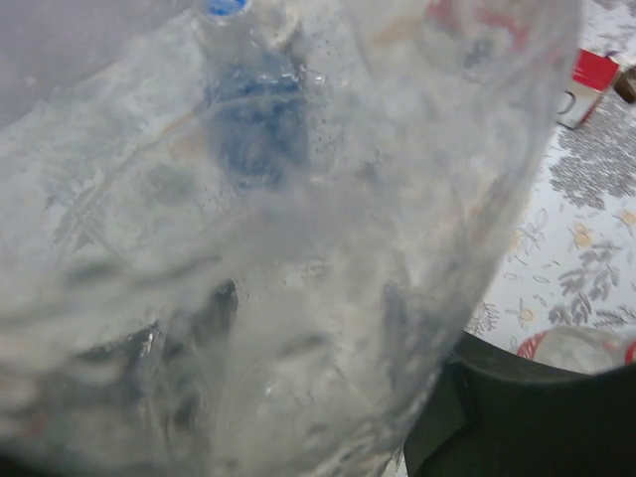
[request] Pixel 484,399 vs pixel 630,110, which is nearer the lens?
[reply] pixel 484,399
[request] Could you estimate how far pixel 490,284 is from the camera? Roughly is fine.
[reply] 333mm
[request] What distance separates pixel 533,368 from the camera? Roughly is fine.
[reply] 79mm
